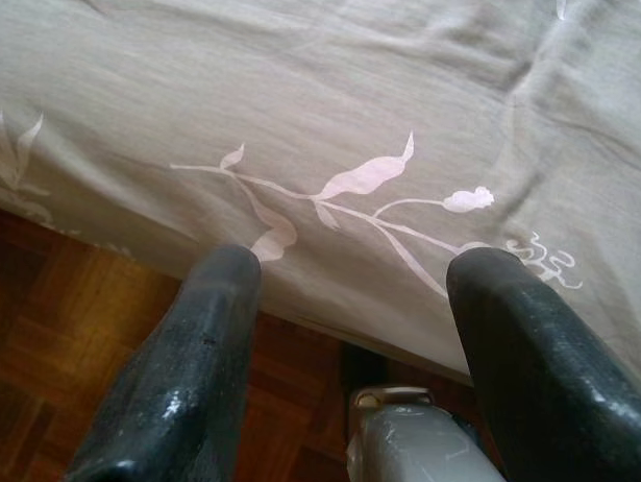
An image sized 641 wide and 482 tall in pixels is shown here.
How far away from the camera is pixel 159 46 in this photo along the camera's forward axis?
0.909ft

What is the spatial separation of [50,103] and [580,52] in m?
0.339

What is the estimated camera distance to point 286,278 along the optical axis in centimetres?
27.9

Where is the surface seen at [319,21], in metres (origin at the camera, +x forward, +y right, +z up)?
(0.275, -0.001, 0.146)

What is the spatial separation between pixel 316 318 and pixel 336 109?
0.143m

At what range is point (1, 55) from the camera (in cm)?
27.6

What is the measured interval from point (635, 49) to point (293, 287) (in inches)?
10.12

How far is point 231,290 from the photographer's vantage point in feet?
0.247

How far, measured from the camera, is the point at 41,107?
0.277 metres

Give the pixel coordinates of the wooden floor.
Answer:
(52,337)

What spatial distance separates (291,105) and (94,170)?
141mm

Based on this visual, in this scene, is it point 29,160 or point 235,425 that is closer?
point 235,425

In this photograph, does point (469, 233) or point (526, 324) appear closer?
point (526, 324)

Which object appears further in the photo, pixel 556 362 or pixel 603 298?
pixel 603 298

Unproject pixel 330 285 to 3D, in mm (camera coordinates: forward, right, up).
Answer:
(272, 7, -29)

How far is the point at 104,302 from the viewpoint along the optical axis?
0.762 metres

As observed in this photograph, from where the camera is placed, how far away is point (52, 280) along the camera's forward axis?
31.16 inches

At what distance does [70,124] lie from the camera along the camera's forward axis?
0.277 m
